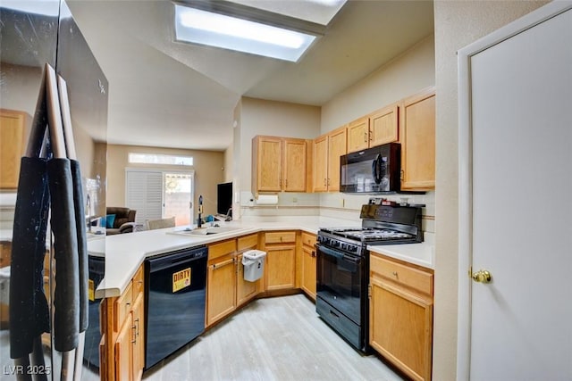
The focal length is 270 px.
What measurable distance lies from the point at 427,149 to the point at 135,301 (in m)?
2.19

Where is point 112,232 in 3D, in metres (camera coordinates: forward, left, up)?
(5.39, 3.44, -0.83)

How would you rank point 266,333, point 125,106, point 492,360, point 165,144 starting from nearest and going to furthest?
point 492,360, point 266,333, point 125,106, point 165,144

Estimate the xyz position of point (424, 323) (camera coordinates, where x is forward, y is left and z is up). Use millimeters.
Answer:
(1639, -832, -803)

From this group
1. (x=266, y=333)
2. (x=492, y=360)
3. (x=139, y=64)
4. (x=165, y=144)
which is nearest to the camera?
(x=492, y=360)

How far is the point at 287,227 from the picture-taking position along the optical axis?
331 centimetres

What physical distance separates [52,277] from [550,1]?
6.02ft

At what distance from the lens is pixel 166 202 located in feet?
26.1

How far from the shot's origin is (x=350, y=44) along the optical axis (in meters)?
2.48

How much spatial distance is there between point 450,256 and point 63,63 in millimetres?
1745

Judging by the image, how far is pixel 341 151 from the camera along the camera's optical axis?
3.11 meters

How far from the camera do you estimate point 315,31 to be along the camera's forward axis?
224cm

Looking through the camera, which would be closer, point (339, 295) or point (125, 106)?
point (339, 295)

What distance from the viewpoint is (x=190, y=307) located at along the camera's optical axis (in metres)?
2.14

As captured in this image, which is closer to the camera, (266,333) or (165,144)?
(266,333)

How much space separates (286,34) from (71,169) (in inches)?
87.7

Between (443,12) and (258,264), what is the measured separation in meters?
2.59

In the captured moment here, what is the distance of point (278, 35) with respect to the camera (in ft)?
7.83

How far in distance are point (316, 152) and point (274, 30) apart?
1710 millimetres

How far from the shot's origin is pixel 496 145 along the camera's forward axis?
1217mm

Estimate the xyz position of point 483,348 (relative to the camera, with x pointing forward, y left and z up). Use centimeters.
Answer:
(126, -91, -73)

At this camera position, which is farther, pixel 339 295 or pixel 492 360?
pixel 339 295

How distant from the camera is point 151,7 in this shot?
78.4 inches
